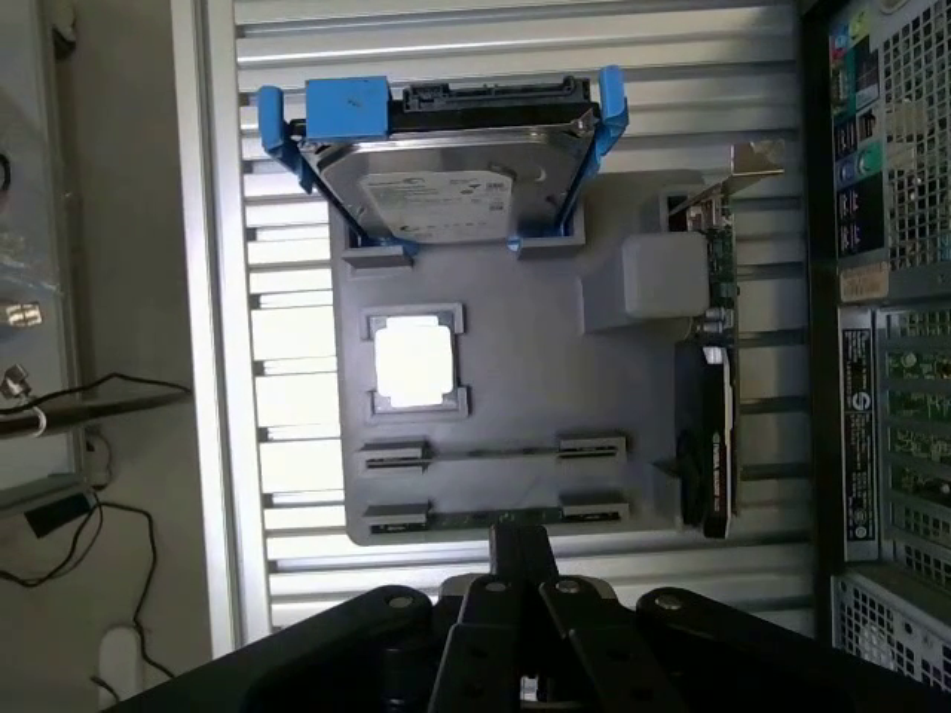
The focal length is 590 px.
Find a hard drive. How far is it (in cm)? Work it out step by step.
Location: (437, 164)
Opposite edges: (286, 166), (605, 152)
Span in the image = √((605 − 286)² + (166 − 152)²) = 319 px
Real span ≈ 11.1 cm
Depth = focal length × real span / span in the image = 590 × 11.1 / 319 = 20.5 cm
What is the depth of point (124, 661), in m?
1.246
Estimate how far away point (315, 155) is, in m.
0.200
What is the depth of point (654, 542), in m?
0.345
